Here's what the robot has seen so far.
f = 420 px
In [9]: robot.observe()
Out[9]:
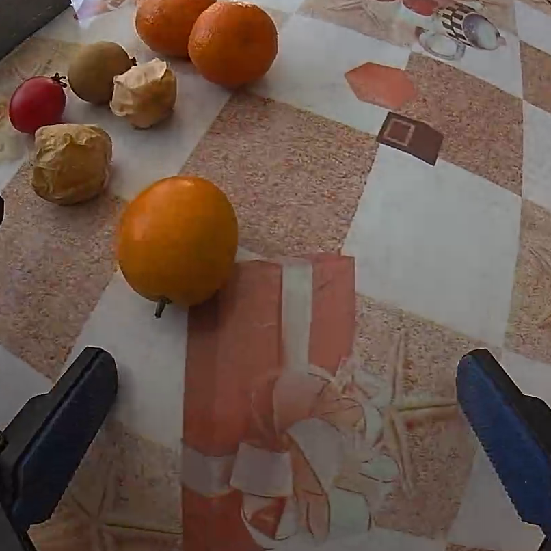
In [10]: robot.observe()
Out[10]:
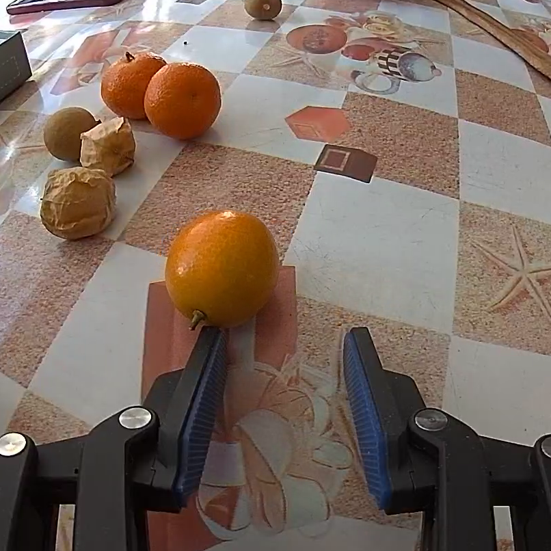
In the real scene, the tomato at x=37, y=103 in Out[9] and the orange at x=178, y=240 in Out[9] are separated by 9.3 centimetres, point to point.
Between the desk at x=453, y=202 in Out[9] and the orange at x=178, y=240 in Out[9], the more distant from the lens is the desk.
